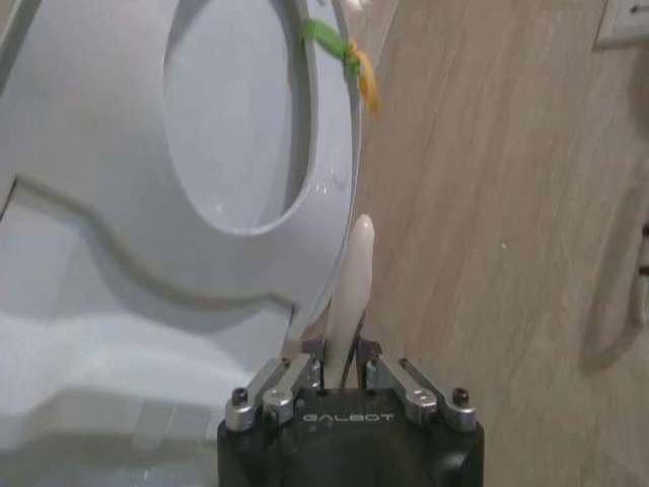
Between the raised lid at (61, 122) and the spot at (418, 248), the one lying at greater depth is the spot at (418, 248).
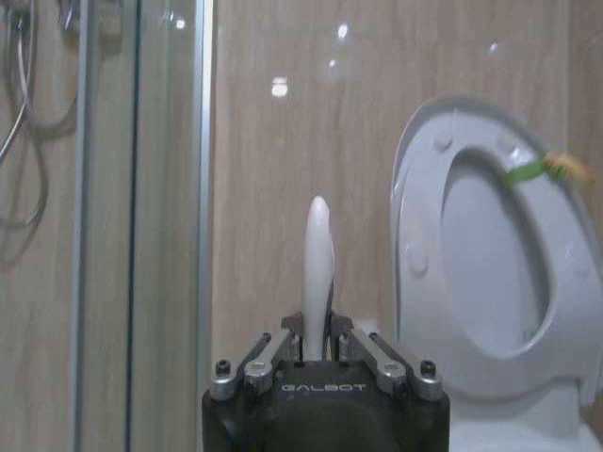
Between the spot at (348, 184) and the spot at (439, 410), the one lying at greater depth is the spot at (348, 184).
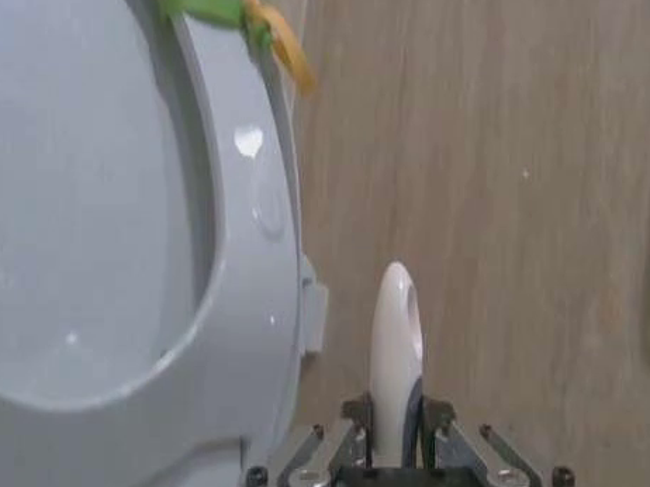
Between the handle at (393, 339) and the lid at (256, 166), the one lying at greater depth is the lid.
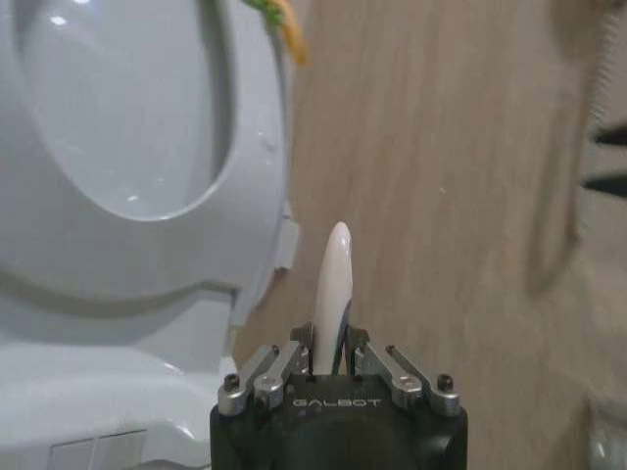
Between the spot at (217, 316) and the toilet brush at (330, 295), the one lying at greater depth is the spot at (217, 316).
